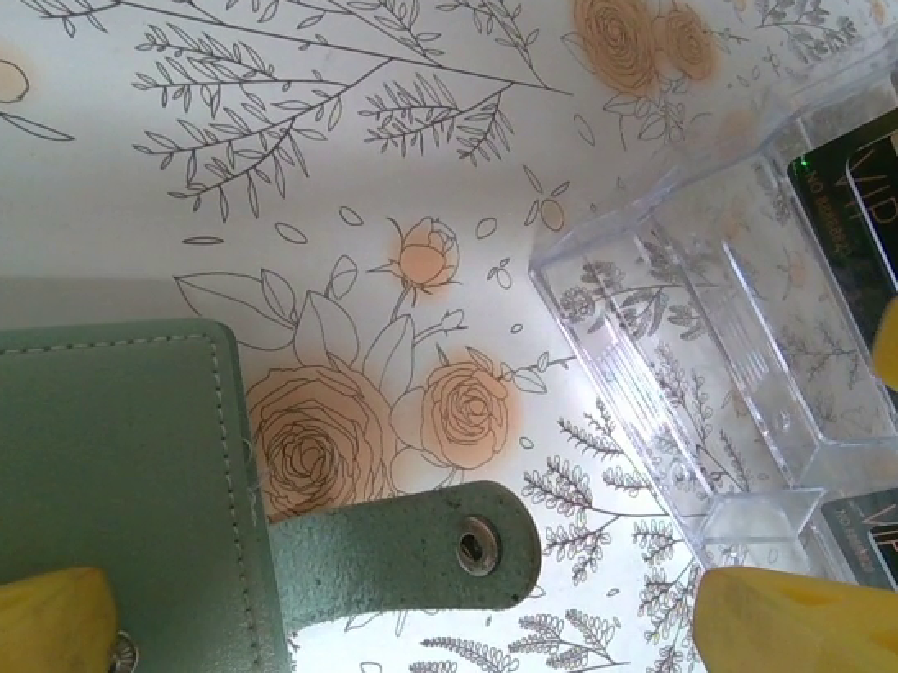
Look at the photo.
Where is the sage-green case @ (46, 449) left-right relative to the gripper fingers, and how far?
56 mm left or so.

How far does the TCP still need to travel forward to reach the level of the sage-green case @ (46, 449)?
Around 8 mm to go.

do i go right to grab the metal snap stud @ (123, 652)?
No.

